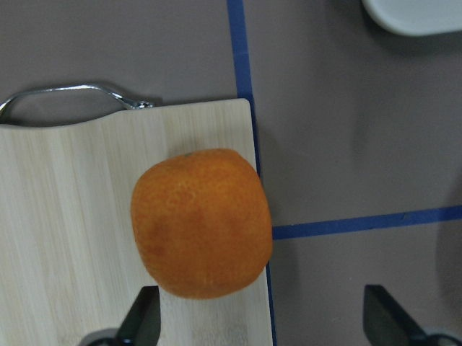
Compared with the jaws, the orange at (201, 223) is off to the left.
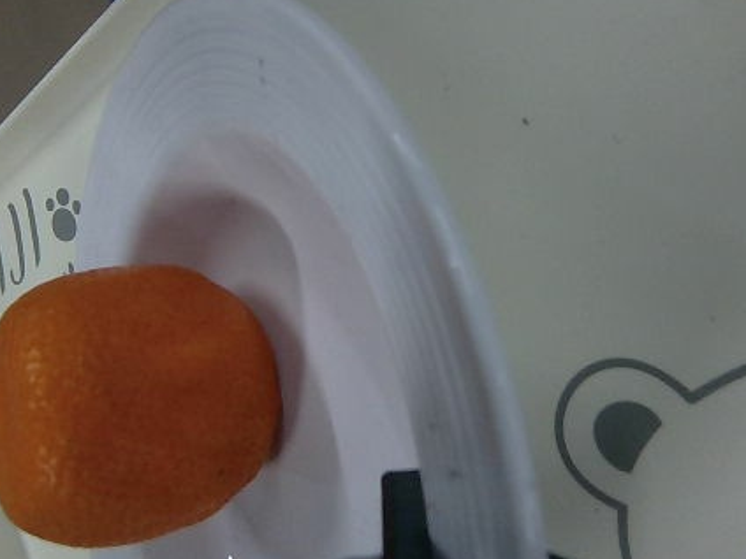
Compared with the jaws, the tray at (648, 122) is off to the right.
